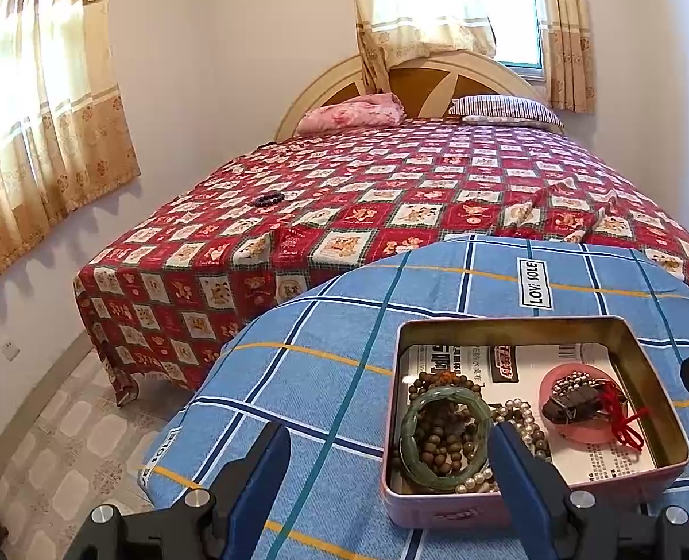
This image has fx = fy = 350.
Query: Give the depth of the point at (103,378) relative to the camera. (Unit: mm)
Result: Its depth is about 1357 mm.
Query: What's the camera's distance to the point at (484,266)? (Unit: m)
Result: 0.396 m from the camera.
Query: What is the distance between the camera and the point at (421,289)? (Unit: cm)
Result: I'd say 37.7 cm.
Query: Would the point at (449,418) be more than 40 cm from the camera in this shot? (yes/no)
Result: no
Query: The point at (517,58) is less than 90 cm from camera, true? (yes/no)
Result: no
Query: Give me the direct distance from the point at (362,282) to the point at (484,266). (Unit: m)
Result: About 0.146 m apart.
